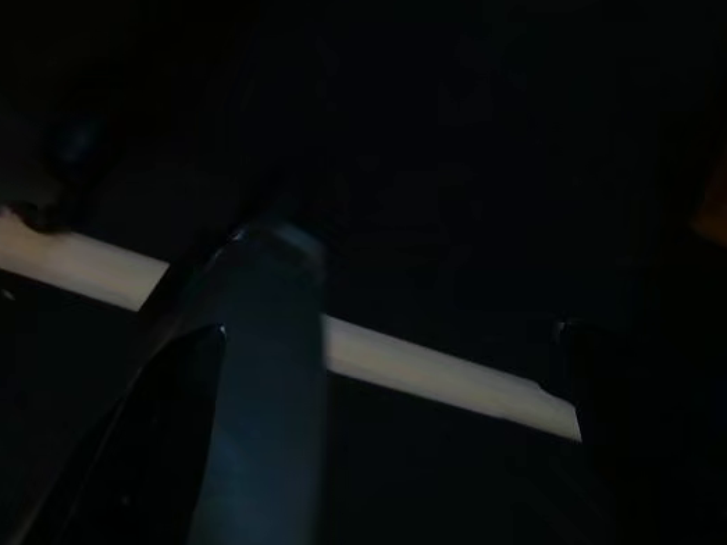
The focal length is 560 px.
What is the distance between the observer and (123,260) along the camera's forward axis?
0.566 metres

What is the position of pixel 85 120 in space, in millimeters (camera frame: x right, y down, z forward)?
(-263, -144, 521)

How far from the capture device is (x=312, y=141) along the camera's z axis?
0.573m

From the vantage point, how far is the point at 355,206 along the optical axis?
592 millimetres

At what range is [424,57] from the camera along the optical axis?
0.567 meters

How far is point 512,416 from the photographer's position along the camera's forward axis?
690mm

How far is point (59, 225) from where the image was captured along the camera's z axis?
1.809ft

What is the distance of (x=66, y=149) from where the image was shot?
512 millimetres

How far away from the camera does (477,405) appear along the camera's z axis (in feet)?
2.234

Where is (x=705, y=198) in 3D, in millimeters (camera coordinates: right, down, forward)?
(384, -84, 637)

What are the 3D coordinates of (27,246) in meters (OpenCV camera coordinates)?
(-0.332, -0.025, 0.545)

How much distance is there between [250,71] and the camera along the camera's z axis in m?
0.546
